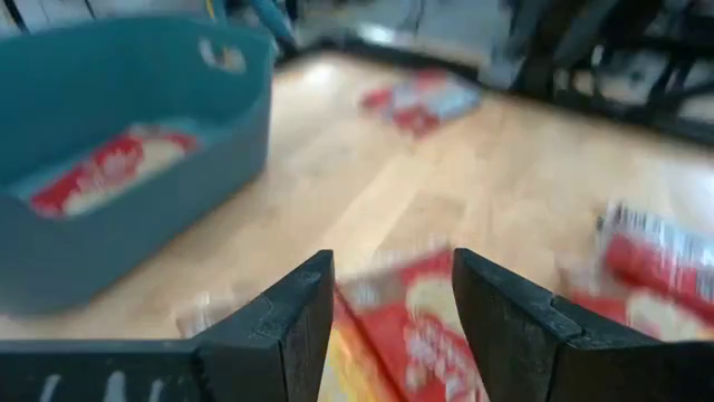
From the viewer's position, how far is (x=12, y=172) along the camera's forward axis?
304mm

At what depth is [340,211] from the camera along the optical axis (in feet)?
1.101

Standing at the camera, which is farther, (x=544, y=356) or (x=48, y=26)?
(x=48, y=26)

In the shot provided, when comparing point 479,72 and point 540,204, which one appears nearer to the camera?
point 540,204

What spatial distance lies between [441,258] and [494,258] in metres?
0.050

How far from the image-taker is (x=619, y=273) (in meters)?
0.285

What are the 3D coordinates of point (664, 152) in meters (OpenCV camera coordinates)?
(0.395, -0.068, 0.463)

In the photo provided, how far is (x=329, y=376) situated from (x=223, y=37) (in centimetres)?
31.4

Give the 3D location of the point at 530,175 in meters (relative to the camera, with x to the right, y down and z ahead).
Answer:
(0.190, -0.032, 0.401)

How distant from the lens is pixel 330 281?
0.319 ft

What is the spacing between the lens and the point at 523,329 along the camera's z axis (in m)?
0.065

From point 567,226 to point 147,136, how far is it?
1.406 ft

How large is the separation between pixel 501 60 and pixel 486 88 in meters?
0.079

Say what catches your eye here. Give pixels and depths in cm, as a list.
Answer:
- bag (418, 328): 23.7 cm

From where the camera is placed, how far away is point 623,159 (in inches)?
17.45

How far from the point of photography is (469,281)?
0.088 m

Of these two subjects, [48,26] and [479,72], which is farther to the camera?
[479,72]

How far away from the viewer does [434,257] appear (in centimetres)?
29.3
